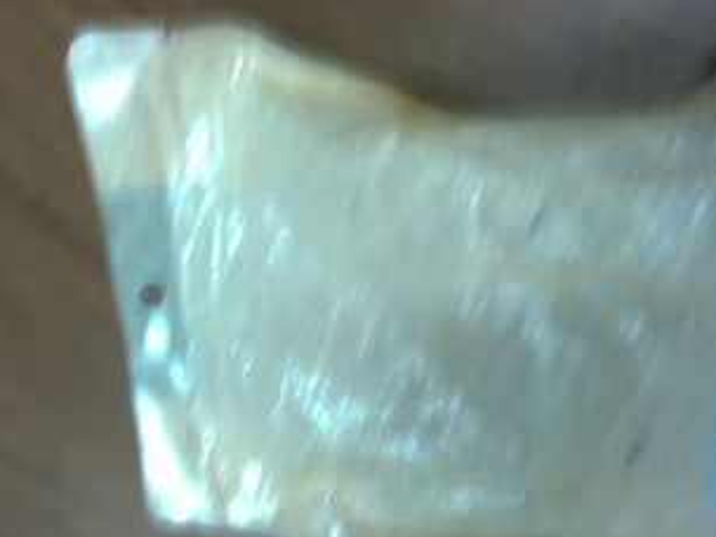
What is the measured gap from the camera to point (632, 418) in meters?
0.21

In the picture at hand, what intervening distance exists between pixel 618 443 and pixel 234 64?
15.1 cm

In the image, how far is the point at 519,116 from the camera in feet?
0.69

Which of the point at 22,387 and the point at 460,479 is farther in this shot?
the point at 22,387

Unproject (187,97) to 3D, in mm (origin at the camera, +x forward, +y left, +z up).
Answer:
(224, 50, 50)

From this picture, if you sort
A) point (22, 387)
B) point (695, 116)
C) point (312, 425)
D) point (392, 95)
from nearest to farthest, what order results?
point (695, 116)
point (392, 95)
point (312, 425)
point (22, 387)

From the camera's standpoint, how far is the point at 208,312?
0.798 ft

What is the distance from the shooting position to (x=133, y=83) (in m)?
0.22

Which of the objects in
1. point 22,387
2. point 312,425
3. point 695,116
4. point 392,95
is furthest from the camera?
point 22,387

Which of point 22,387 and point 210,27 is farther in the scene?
point 22,387

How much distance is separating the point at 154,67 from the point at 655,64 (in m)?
0.14

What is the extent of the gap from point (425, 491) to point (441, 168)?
98mm

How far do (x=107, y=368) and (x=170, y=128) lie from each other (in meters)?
0.10

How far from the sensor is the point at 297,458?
0.817ft

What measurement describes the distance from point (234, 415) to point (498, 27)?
14.5 cm

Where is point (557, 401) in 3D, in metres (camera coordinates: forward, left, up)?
(0.219, -0.056, -0.038)

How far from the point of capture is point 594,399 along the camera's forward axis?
0.705ft

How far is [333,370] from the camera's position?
9.47 inches

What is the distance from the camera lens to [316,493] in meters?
0.25

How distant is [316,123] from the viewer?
0.23 m

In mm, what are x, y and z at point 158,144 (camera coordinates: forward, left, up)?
(229, 60, 37)

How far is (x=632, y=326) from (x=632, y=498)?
4.9 centimetres
